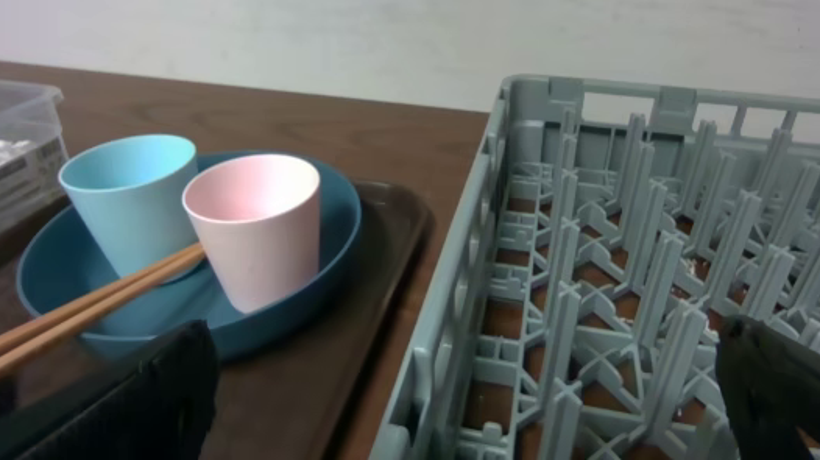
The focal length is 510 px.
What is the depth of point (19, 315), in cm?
32.0
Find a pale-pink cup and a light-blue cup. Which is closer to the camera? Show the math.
Pale-pink cup: pixel (253, 197), depth ≈ 32.5 cm
Light-blue cup: pixel (114, 194), depth ≈ 28.6 cm
Depths: 28.6 < 32.5
Closer: light-blue cup
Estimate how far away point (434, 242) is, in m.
0.403
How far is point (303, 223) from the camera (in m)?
0.288
